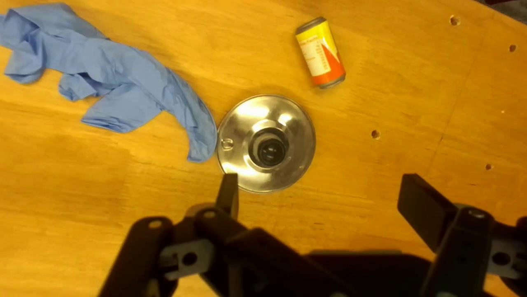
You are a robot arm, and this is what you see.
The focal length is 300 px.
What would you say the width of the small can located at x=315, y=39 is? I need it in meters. 0.027 m, roughly.
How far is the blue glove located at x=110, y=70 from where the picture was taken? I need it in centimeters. Depth: 22.8 cm.
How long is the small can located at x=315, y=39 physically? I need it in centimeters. around 5.6 cm
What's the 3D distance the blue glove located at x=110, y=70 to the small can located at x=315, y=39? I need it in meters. About 0.162 m apart.
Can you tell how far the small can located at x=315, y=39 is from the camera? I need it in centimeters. 24.6 cm.
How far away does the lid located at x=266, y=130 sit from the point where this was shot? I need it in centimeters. The depth is 26.6 cm.
